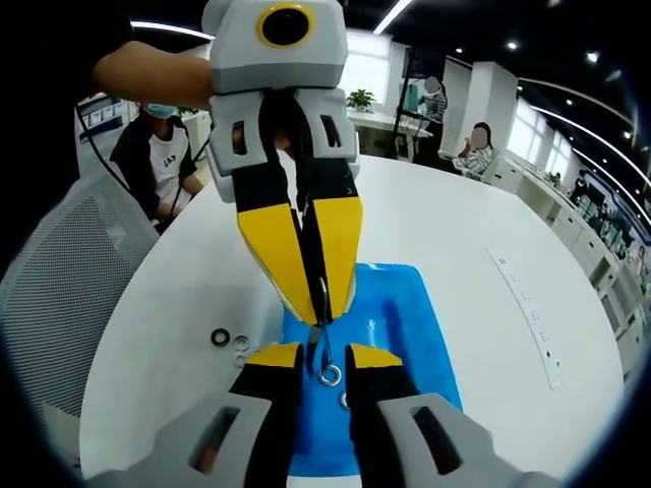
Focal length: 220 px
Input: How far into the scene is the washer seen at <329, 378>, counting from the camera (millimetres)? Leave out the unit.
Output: 157
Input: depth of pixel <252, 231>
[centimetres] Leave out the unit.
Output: 7.5
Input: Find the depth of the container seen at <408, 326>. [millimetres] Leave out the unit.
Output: 186
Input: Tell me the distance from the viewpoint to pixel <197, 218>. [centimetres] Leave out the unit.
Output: 31.4
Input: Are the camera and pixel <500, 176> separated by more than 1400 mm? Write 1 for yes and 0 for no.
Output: 1
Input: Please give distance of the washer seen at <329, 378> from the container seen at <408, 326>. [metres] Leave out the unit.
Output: 0.088
